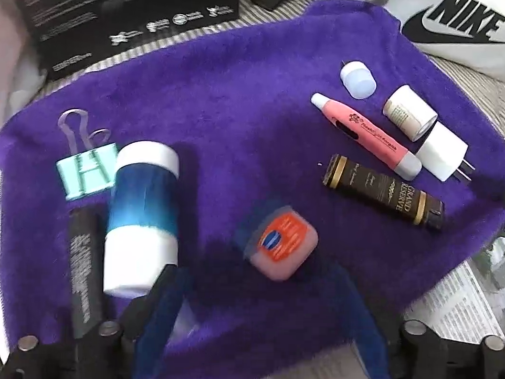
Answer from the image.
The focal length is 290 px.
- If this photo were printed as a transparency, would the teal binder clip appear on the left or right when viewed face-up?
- Left
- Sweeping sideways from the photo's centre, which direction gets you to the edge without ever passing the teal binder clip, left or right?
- Right
